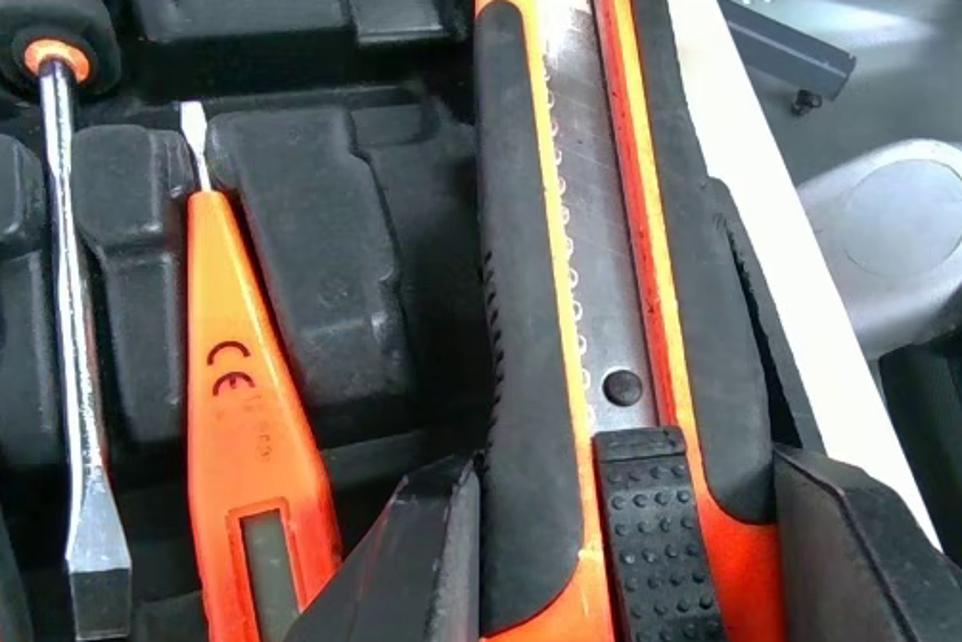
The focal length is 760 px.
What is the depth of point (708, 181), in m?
0.112
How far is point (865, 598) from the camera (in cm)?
6.9
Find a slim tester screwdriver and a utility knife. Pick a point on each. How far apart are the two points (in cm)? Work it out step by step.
Slim tester screwdriver: at (238, 470), depth ≈ 9.7 cm
Utility knife: at (610, 340), depth ≈ 10.7 cm
Offset in the image plane ≈ 5.1 cm
Depth offset = 10.7 - 9.7 = 1.0 cm
Total distance = sqrt(offset in the image plane^2 + depth offset^2) = sqrt(5.1^2 + 1.0^2) = 5.2 cm
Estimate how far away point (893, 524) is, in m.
0.074
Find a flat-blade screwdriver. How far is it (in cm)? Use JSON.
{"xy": [73, 317], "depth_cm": 10.3}
